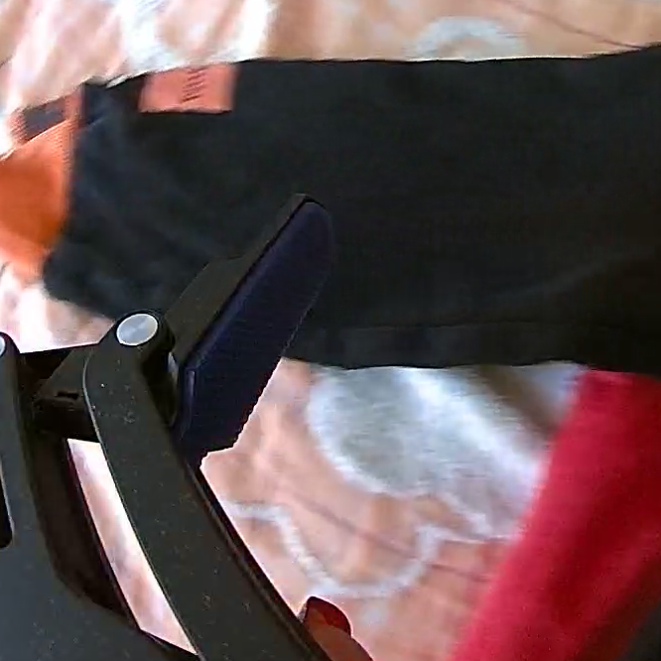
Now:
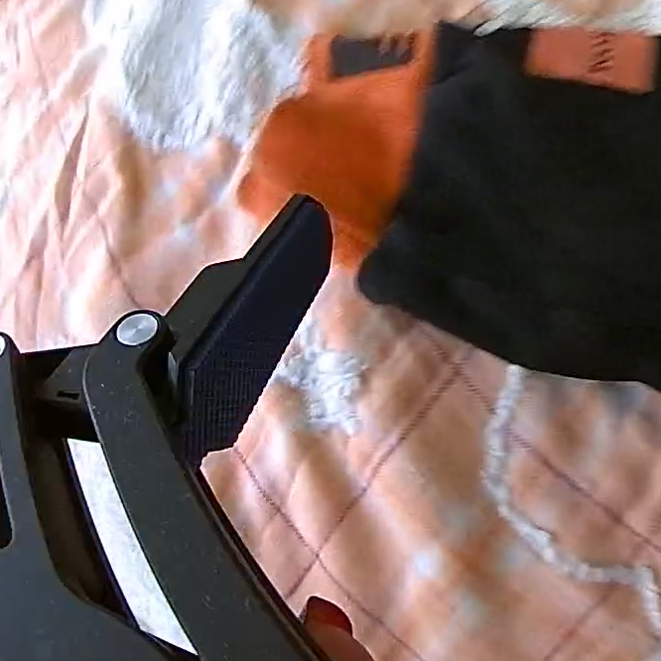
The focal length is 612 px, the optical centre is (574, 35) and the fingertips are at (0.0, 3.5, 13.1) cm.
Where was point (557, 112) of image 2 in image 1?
[157, 138]
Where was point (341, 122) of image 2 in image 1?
[25, 171]
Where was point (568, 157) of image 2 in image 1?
[167, 171]
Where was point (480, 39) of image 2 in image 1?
[109, 90]
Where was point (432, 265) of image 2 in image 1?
[80, 266]
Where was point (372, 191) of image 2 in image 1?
[46, 218]
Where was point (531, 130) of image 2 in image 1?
[137, 154]
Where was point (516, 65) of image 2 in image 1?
[132, 105]
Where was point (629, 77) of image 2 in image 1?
[213, 101]
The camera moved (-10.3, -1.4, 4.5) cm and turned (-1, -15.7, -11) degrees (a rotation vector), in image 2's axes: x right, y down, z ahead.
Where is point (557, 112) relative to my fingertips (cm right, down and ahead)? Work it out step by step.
Match in image 1: (157, 138)
Lens distortion: too large to triangulate
Estimated depth ≈ 19.0 cm
Right of the camera = (x - centre x) · depth / focal length = (557 - 574) · 19.0 / 612 = -0.5 cm
Down from the camera = (y - centre y) · depth / focal length = (112 - 35) · 19.0 / 612 = 2.4 cm
Offset = (right, down, depth) - fingertips = (-0.5, 2.4, 19.0) - (0.0, 3.5, 13.1) = (-0.5, -1.1, 5.9) cm
Between the fingers? no
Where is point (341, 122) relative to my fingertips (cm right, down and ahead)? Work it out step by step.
Match in image 1: (25, 171)
Lens distortion: too large to triangulate
Estimated depth ≈ 17.9 cm
Right of the camera ≈ -7.2 cm
Down from the camera ≈ 2.7 cm
Offset = (right, down, depth) - fingertips = (-7.2, 2.7, 17.9) - (0.0, 3.5, 13.1) = (-7.2, -0.8, 4.8) cm
Between the fingers? no
